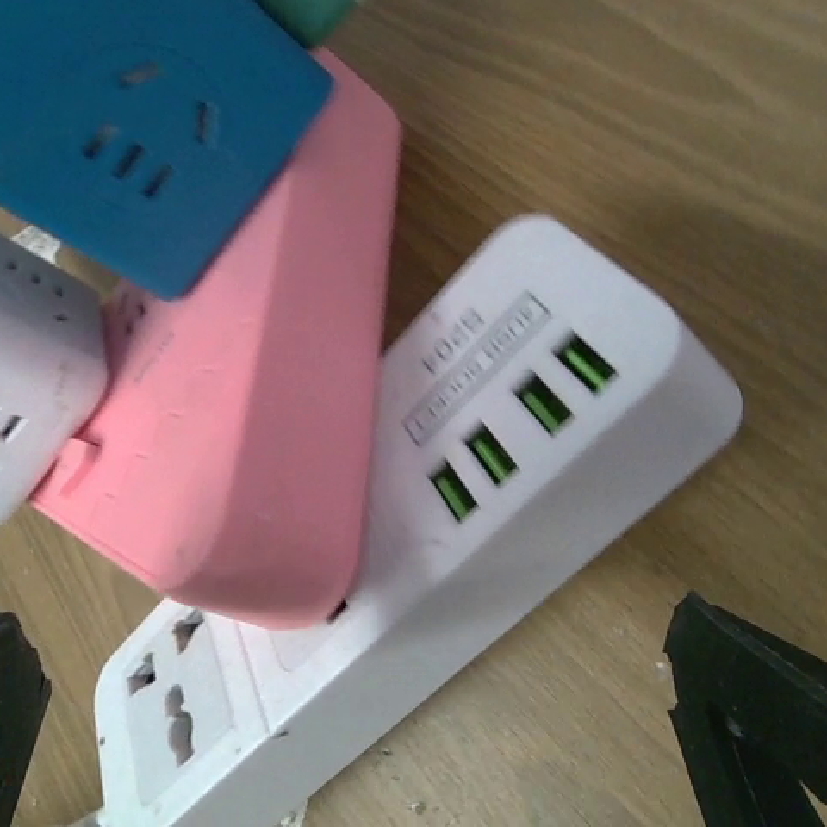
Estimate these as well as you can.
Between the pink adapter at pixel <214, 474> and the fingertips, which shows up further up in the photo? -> the pink adapter at pixel <214, 474>
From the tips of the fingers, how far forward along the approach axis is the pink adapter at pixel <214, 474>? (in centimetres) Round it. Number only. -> 3
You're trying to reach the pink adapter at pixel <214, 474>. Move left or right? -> left
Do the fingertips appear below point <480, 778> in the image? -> no
